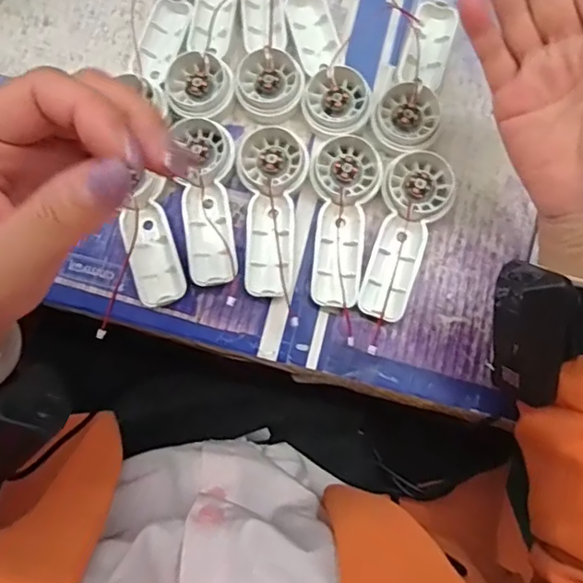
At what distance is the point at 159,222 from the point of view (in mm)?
380

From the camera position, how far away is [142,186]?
1.221 feet

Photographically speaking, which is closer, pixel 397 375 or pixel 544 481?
pixel 544 481

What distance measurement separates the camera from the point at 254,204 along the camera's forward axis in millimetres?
373

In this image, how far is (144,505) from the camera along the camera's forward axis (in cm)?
37.0

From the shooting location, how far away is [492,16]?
26.6 centimetres

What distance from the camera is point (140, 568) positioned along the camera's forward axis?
0.29 meters

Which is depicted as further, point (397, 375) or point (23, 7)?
point (23, 7)

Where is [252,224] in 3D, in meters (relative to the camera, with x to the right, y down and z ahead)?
(-0.025, -0.046, 0.375)

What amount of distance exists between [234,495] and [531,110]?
28.4cm

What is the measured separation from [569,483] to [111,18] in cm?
42.8

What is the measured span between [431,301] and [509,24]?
17.5 cm

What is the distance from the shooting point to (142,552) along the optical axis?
0.29 metres

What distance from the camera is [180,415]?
461 mm

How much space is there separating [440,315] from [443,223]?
61mm

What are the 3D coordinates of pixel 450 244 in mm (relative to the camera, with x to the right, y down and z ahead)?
(106, -33, 377)

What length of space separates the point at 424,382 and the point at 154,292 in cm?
18.2

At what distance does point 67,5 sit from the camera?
1.354 ft

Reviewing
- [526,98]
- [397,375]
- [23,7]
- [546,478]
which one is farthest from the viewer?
[23,7]

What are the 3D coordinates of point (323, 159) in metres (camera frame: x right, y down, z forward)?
(0.022, -0.090, 0.370)

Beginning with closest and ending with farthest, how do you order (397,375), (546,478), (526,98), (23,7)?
(526,98), (546,478), (397,375), (23,7)

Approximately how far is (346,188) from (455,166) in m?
0.08

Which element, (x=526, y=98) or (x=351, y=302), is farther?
(x=351, y=302)
